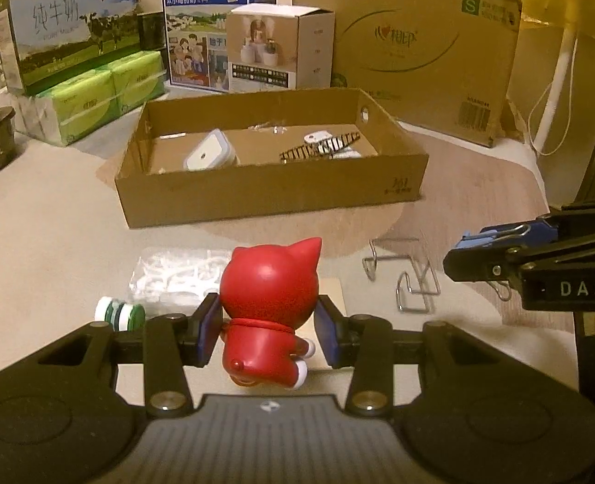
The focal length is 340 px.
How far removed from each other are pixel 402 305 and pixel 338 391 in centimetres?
9.8

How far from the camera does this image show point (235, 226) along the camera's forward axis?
34.3cm

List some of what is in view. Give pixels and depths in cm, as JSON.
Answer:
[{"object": "cardboard box", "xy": [270, 198], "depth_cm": 34.0}]

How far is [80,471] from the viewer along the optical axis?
0.122ft

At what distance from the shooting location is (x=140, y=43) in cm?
58.9

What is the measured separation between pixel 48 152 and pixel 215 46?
36.3 centimetres

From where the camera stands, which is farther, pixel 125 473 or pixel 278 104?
pixel 278 104

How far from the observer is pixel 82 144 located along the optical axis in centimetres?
45.6

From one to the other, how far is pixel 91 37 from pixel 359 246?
0.573m

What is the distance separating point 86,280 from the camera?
274mm

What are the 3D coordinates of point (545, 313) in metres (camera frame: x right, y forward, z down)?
(0.246, 0.269, 0.075)

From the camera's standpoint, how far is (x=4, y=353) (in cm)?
20.2

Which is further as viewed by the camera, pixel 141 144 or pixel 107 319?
pixel 141 144

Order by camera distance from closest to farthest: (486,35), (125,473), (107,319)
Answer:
(125,473) → (107,319) → (486,35)

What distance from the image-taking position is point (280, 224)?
0.349m

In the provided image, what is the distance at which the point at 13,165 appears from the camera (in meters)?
0.412

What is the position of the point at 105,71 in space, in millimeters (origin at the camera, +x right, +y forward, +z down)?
(-326, 470, -290)

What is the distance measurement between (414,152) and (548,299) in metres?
0.291
